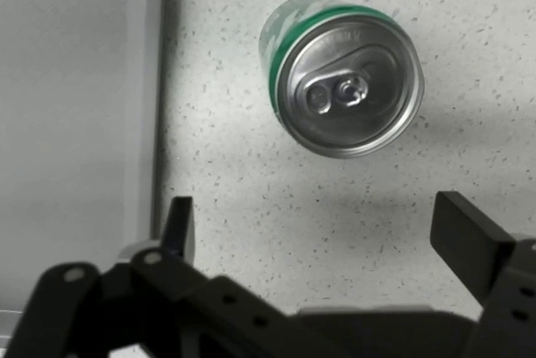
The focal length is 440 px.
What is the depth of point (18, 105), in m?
0.268
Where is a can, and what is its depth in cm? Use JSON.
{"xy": [340, 63], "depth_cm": 16.0}
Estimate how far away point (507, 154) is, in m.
0.287
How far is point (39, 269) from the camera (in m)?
0.311
